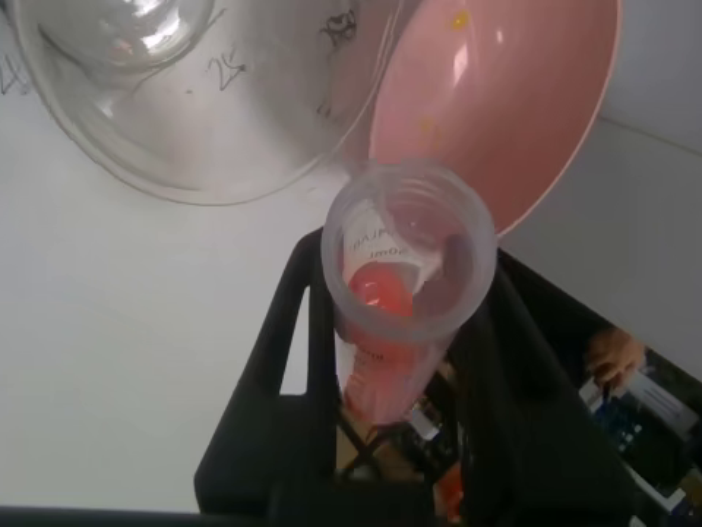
### How far into the scene is pixel 68,109, counting from the camera (m)?
~0.179m.

### Depth estimate for pixel 40,131, please. Give it in m.
~0.177m.

### Tell me how far into the scene pixel 18,460 sits, measured from the camera. Give it in m.
~0.250m.

### Is pixel 247,179 less than 0.1m away from where the picture was taken? Write 1 for yes and 0 for no.
0

### I'd like to know how much farther pixel 597,220 is than pixel 37,101 from where the camera is. Give it in m.
~0.346m.

### camera to pixel 104,155 distance pls
Give it in m.
~0.195m.

### From pixel 18,460, how far is pixel 597,220 (m)?
~0.543m.

